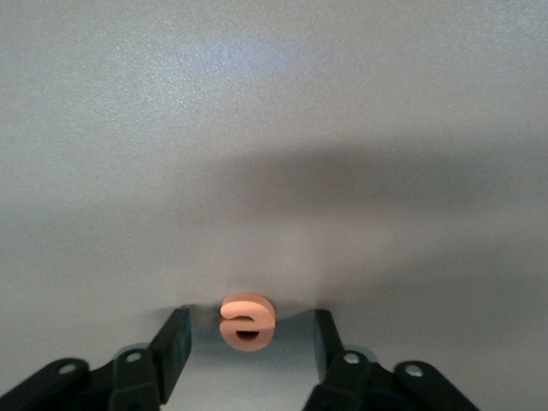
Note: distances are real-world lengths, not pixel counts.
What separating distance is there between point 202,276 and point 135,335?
0.156ft

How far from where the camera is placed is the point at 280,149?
138 mm

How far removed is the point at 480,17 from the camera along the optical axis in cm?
12.3

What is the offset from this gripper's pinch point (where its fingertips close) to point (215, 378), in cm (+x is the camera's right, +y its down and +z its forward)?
(-1.9, 2.6, 0.0)

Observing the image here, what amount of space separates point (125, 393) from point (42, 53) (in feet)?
0.440

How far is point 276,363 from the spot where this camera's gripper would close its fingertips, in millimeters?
20

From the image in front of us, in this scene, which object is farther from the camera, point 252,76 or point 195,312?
point 195,312

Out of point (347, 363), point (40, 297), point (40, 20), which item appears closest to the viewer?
point (347, 363)

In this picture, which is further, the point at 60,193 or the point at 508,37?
the point at 60,193

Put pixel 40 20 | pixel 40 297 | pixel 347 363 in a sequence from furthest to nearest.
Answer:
pixel 40 297
pixel 40 20
pixel 347 363

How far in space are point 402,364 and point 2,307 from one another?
0.184 metres

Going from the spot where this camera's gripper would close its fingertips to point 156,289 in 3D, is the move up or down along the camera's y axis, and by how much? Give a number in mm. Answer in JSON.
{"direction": "up", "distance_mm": 21}

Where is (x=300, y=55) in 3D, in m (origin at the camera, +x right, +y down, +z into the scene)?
(0.009, -0.059, 0.129)

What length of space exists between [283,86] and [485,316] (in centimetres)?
13.5

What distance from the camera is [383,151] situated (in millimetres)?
135

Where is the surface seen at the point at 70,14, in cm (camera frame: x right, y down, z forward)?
(-8.2, -7.7, 13.1)

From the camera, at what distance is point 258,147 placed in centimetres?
13.8

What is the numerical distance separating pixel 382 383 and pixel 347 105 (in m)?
0.101

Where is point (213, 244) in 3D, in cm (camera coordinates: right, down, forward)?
(-2.8, 1.7, 14.8)

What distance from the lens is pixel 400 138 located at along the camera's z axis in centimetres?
13.4

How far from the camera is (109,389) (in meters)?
0.104

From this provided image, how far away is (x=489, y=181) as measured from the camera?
0.136 meters

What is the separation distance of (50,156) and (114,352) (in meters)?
0.098

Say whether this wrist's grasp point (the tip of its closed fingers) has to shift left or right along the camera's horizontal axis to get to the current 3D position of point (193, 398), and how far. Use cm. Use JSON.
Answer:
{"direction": "left", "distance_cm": 3.1}

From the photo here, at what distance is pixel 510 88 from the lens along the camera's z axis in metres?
0.128

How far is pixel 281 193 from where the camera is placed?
14.2 centimetres
